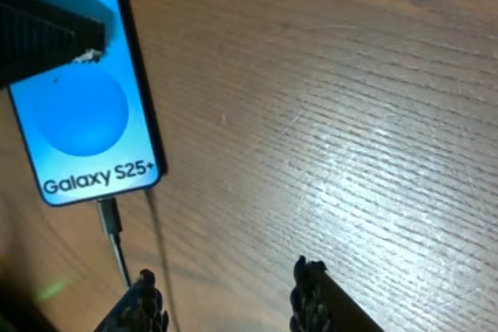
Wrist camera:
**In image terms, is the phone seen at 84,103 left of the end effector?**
Yes

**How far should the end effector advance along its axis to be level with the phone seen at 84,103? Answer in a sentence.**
The remaining forward travel before the fingers are even with the phone seen at 84,103 is 18 centimetres.

